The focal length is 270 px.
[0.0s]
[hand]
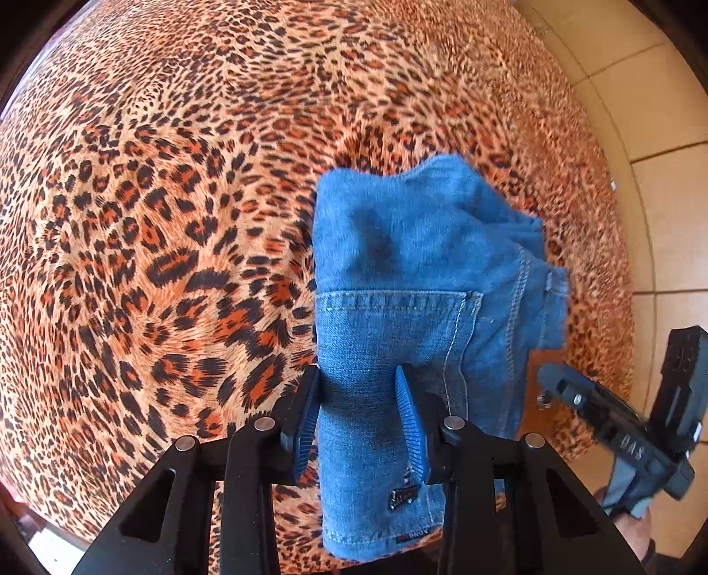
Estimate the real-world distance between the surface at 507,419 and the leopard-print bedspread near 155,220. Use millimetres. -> 294
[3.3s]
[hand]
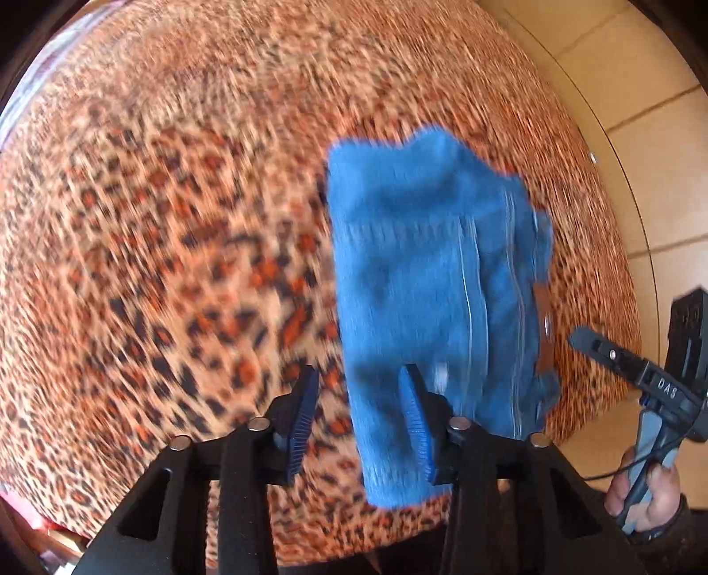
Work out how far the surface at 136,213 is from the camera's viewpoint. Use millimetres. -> 157
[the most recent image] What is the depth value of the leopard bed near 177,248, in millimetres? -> 167
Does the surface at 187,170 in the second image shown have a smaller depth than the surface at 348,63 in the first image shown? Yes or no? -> yes
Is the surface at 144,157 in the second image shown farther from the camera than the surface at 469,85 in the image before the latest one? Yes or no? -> no
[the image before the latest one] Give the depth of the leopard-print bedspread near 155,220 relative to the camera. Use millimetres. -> 154
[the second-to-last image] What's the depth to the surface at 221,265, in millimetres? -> 168
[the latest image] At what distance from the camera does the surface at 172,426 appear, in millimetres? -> 153
